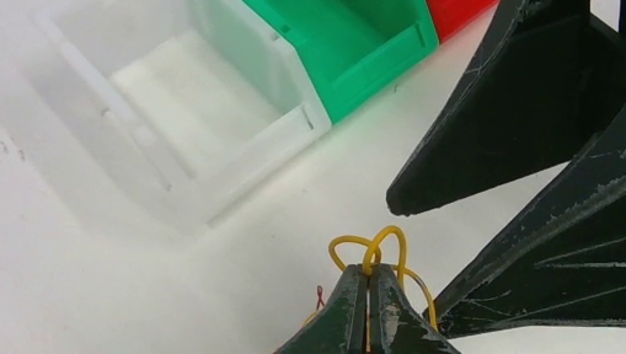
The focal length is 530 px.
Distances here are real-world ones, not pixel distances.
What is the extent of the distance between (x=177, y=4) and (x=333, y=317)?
1.335 ft

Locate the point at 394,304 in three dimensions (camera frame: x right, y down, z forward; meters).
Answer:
(0.017, 0.026, 0.106)

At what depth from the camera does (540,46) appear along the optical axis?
16.2 cm

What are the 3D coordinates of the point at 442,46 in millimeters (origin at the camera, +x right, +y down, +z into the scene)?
(118, -118, 477)

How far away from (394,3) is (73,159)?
0.919ft

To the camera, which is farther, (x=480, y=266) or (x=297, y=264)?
(x=297, y=264)

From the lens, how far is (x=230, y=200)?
0.379m

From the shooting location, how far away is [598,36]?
16.1 centimetres

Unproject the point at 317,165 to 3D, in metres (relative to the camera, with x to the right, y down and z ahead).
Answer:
(0.005, -0.009, 0.420)

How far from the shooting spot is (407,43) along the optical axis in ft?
1.390

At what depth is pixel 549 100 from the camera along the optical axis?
174 millimetres

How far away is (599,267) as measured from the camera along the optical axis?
133 mm

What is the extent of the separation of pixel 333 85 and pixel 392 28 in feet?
0.332

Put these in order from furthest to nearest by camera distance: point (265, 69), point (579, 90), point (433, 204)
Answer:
point (265, 69)
point (433, 204)
point (579, 90)

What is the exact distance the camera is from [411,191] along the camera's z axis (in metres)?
0.188

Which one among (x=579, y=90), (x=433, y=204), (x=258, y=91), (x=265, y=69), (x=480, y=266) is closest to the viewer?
(x=480, y=266)

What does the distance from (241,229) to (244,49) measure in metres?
0.138

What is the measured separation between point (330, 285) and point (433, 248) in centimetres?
8.1

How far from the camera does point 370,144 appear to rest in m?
0.428

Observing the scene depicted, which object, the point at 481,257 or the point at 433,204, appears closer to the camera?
the point at 481,257

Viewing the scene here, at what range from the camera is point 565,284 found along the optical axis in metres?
0.137

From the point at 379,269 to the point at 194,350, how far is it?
25.9cm
